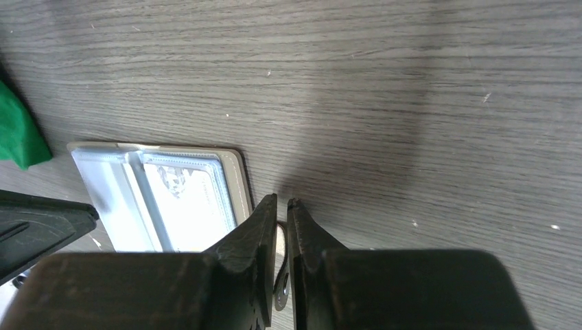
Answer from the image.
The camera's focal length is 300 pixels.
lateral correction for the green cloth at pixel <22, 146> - left
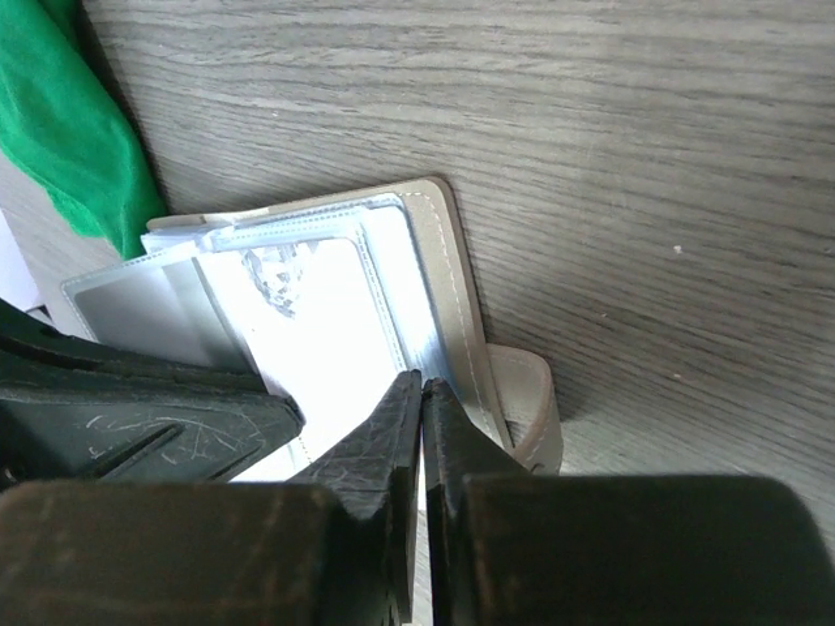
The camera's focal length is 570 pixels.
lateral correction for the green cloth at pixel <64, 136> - left
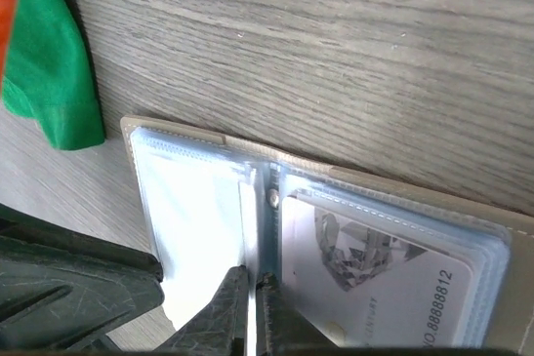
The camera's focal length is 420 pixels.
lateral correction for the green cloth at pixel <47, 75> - left
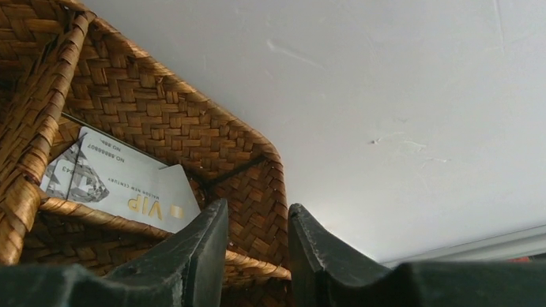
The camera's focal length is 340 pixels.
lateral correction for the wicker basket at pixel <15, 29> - left
